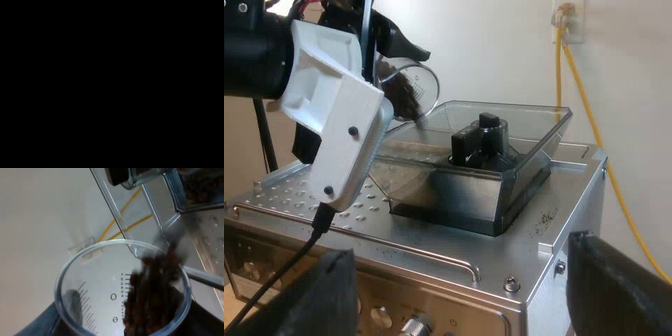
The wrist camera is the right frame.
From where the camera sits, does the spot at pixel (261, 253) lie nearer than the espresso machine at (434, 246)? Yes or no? No.
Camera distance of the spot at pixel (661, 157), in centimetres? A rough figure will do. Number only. 103
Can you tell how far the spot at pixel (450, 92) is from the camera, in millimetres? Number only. 1249
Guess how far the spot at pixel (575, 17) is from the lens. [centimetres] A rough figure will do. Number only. 103
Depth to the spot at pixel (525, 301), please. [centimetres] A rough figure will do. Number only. 25
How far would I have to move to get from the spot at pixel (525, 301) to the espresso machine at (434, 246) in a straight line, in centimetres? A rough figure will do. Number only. 8
